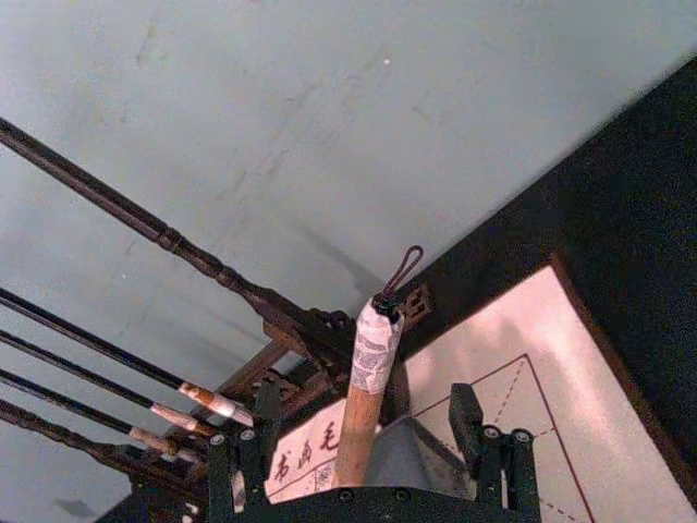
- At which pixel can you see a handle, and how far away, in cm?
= 369,361, 14.3 cm
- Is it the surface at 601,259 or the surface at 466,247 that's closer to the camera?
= surface at 601,259
